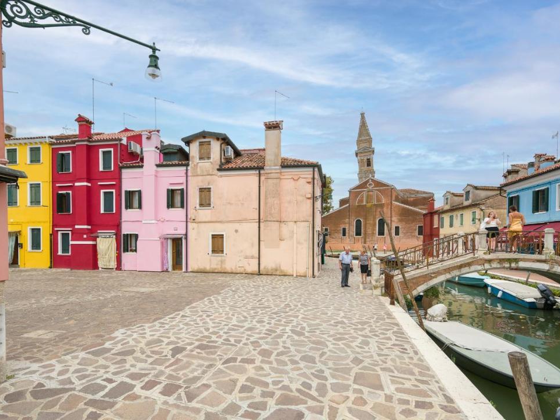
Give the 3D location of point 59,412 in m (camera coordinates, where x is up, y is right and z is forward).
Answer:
(-2.58, -2.81, 3.87)

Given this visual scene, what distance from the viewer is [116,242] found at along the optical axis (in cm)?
2032

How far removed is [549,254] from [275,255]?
12483mm

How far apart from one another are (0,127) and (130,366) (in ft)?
14.1

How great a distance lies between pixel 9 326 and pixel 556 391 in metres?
13.9

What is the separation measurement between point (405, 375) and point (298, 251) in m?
13.1

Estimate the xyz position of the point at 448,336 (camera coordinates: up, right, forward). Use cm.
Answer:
(-378, 503, 952)

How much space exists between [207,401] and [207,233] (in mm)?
15551

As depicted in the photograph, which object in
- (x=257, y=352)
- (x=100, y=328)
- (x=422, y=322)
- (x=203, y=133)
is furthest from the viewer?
(x=203, y=133)

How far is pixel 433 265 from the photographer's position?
13.7 m

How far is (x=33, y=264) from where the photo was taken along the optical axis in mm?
21151

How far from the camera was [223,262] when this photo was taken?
19.1m

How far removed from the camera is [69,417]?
12.3ft

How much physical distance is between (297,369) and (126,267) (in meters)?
18.2

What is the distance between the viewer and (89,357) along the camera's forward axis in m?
5.65

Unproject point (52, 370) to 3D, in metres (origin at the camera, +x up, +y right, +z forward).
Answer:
(-2.67, -3.79, 5.04)

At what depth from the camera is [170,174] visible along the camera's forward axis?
1988 cm

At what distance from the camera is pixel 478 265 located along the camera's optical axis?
13.3 meters

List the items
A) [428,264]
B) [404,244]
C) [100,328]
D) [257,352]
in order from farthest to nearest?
[404,244] → [428,264] → [100,328] → [257,352]

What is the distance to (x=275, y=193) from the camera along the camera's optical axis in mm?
18468

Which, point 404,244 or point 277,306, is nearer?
point 277,306

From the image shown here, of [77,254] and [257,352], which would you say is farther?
[77,254]

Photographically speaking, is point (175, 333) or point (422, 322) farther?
point (422, 322)
